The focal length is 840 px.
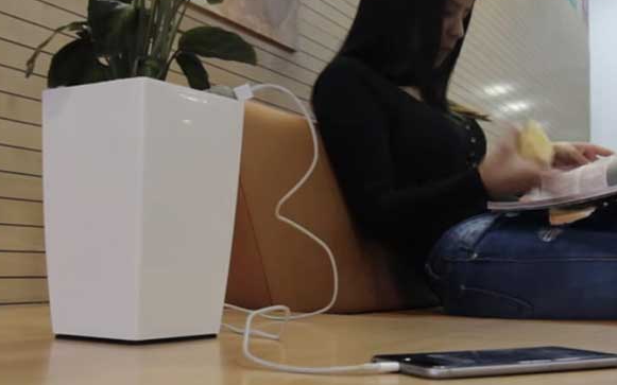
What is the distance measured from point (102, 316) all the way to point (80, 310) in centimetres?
3

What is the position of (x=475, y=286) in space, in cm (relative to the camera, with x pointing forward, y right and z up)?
(156, 31, -17)

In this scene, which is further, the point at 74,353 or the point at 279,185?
the point at 279,185

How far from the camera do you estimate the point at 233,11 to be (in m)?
1.88

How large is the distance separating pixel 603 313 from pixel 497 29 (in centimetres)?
264

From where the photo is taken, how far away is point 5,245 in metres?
1.37

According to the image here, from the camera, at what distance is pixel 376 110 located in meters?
1.65

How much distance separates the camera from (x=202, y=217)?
3.27 ft

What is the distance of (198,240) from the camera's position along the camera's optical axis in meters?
1.00

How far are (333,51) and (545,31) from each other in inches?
110

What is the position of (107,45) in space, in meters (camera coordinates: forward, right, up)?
(0.96, -0.23, 0.17)

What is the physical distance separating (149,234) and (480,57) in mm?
2926

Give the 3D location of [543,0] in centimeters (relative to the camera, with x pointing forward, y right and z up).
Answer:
(469, 131, 108)

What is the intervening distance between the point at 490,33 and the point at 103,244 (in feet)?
10.3

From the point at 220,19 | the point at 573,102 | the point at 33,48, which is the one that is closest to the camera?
the point at 33,48

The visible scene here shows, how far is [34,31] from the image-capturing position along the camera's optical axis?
4.68 feet

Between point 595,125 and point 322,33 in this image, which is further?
point 595,125

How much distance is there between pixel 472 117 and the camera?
2222mm

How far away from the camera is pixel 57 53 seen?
1.01 meters

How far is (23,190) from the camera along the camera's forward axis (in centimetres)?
141

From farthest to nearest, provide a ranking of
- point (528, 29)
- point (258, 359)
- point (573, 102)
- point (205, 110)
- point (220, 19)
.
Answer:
point (573, 102) > point (528, 29) > point (220, 19) > point (205, 110) > point (258, 359)

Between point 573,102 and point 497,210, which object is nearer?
point 497,210

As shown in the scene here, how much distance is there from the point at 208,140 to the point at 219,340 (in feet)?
0.80
